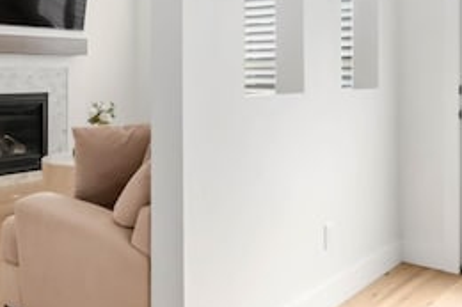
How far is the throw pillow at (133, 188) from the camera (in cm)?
219.1
